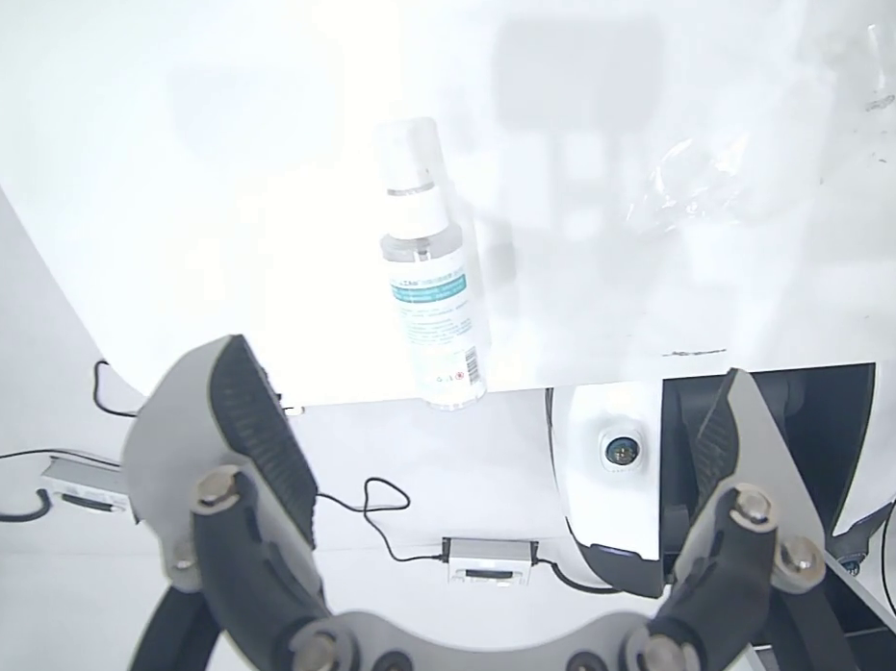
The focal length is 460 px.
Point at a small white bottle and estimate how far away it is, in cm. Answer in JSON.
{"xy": [423, 256], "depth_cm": 20.5}
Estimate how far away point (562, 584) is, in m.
1.421
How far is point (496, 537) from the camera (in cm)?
132.9
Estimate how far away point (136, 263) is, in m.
0.241
